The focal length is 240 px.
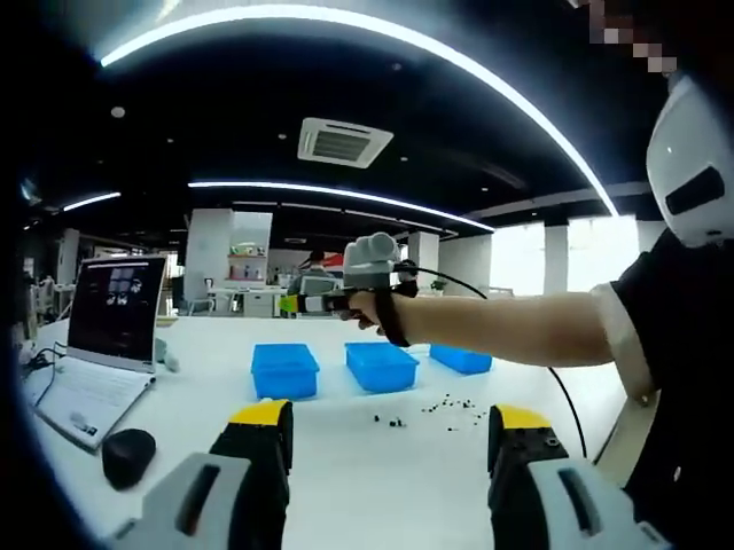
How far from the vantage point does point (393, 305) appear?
299 mm

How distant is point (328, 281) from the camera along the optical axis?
2.826m

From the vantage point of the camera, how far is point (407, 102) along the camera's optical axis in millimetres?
1661

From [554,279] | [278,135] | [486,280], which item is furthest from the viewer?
[486,280]

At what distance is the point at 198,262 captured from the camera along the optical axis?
3792mm

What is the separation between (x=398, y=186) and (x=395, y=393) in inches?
145.38

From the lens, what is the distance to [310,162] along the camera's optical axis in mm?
2799

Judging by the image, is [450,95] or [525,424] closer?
[525,424]

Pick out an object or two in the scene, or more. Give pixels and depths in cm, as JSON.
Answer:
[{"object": "table", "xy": [344, 458], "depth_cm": 23.4}]

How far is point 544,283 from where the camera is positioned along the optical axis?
3.911 meters

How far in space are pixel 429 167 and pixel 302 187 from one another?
202.0 centimetres

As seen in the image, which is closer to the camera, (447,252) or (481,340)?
(481,340)

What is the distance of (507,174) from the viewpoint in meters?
2.721

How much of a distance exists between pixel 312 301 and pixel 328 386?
0.196m

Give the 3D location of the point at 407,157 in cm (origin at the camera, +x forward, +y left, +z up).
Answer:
(267.8, -30.2, 173.5)

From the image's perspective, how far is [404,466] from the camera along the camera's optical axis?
8.86 inches

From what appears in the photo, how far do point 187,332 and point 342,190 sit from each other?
11.682 ft

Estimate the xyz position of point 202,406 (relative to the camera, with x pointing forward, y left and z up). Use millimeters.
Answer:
(271, 286, -175)
